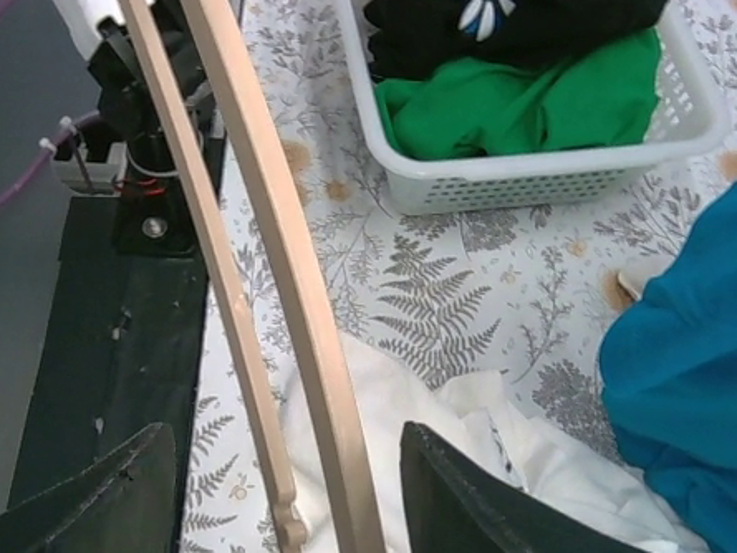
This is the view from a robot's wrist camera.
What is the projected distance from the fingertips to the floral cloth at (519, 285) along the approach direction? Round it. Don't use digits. Thirty centimetres
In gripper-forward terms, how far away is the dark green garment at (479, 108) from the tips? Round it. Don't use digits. Thirty-six centimetres
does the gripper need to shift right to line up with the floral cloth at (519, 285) Yes
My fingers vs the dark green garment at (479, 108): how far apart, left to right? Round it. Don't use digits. Right fourteen centimetres
